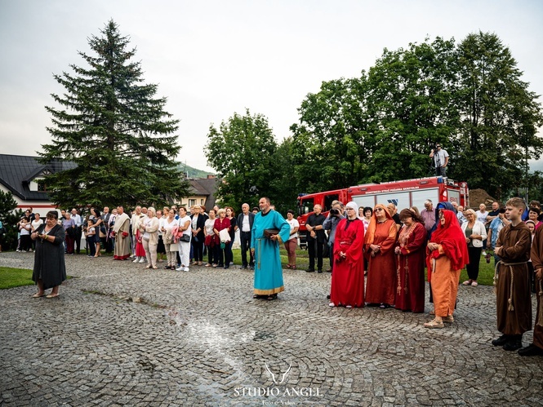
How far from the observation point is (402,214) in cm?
755

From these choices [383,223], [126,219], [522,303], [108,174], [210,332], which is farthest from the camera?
[108,174]

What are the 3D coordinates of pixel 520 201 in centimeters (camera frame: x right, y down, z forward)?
(329, -3, 521)

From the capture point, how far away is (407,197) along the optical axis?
18.2 metres

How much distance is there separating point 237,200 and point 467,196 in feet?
88.1

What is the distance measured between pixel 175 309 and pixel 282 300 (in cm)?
221

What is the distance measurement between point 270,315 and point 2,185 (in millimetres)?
50516

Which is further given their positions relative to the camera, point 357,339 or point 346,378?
point 357,339

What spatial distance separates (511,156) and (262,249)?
2955cm

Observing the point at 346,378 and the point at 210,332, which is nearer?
the point at 346,378

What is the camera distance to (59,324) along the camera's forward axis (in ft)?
22.1

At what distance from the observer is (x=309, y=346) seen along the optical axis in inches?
212

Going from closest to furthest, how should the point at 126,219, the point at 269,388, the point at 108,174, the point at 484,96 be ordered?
the point at 269,388
the point at 126,219
the point at 108,174
the point at 484,96

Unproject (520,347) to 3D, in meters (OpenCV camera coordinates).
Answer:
(3.24, 1.87, 5.13)

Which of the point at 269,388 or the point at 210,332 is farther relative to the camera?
the point at 210,332

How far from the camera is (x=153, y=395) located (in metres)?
4.02

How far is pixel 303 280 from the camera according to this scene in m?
11.1

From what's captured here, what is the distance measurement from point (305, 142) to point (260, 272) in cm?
2688

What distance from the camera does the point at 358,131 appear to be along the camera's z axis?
31463 millimetres

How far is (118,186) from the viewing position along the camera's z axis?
79.7 ft

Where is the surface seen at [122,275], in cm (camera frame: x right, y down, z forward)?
(-455, 219, 1221)

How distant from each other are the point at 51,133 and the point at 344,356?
1043 inches

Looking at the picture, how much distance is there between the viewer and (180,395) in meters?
4.02
